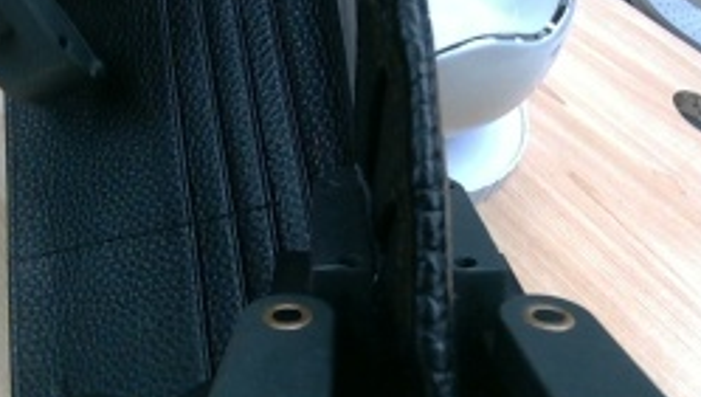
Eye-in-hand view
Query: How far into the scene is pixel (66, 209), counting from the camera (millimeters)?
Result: It's roughly 166mm from the lens.
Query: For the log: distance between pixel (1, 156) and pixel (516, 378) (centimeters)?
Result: They're about 22.5cm apart.
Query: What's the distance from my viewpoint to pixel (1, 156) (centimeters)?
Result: About 22.8cm from the camera.
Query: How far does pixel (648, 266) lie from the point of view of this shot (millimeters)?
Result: Pixel (648, 266) sits about 302mm away.
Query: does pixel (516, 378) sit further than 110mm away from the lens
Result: No
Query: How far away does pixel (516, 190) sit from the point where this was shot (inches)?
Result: Pixel (516, 190) sits about 12.2in away.
